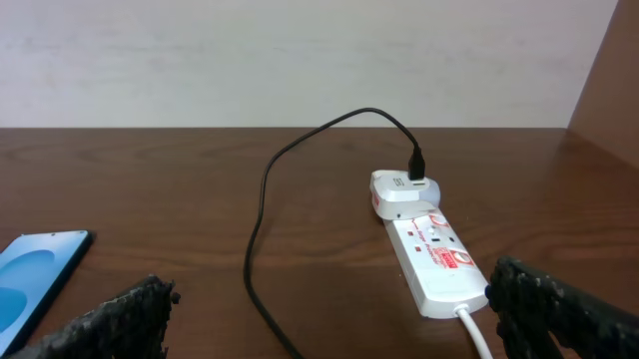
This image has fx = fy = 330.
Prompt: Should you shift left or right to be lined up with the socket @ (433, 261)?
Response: Right, I think.

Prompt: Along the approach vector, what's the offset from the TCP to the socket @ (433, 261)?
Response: Close to 16.4 centimetres.

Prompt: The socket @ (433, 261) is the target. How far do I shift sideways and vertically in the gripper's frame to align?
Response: Move 10.6 centimetres right and 12.0 centimetres down.

